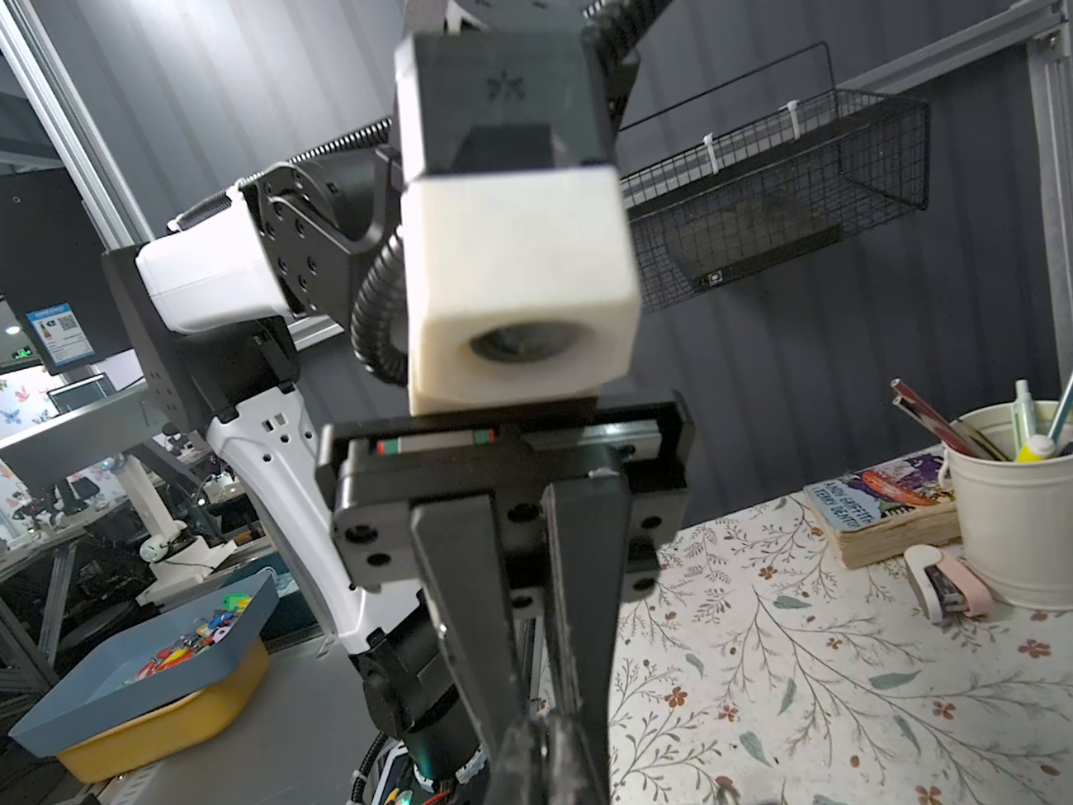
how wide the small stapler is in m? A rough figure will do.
0.04
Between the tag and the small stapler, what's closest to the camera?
small stapler
